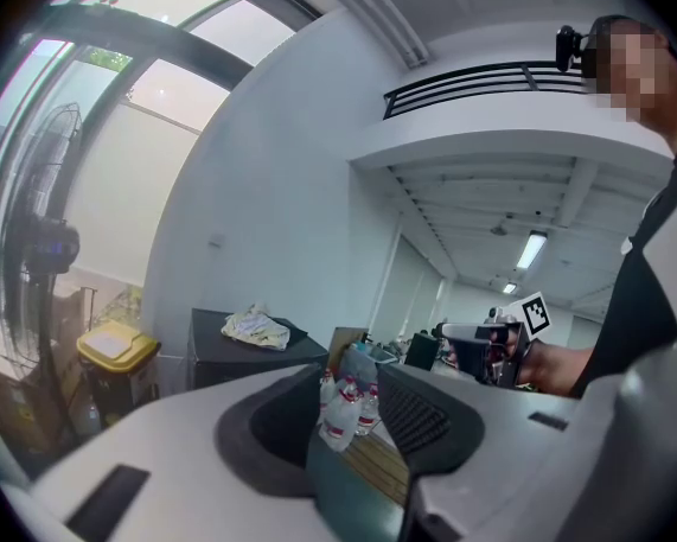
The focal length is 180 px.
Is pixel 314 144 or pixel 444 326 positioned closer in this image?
pixel 444 326

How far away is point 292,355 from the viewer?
0.709m

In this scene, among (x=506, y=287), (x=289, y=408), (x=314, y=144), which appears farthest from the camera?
(x=506, y=287)

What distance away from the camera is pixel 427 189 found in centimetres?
203.9

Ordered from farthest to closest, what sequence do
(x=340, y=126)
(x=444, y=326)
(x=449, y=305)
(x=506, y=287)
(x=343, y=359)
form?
1. (x=449, y=305)
2. (x=506, y=287)
3. (x=343, y=359)
4. (x=340, y=126)
5. (x=444, y=326)

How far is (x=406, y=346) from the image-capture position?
11.236ft

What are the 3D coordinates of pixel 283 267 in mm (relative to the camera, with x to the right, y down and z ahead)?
(-440, -31, 1410)

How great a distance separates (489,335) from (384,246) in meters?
2.215

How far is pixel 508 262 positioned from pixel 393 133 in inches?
141.15

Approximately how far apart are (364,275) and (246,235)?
1412 millimetres

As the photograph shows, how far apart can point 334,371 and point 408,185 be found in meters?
2.582

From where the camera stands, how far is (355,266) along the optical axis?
1.998 m

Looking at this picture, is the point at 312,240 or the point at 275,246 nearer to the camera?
the point at 275,246

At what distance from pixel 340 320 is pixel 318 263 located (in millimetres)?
750

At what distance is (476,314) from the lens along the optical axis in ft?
14.442

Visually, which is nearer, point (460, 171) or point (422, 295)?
point (460, 171)

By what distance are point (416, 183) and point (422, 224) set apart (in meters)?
1.034

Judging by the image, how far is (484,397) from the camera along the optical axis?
44 millimetres

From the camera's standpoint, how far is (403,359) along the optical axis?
304.4 centimetres

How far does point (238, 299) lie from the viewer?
119.3cm

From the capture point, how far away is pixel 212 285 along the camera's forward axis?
1060 millimetres

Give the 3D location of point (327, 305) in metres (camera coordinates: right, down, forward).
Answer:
(-0.111, 0.354, 1.807)

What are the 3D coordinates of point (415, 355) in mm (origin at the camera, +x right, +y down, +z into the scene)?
(1236, 1355, 2539)
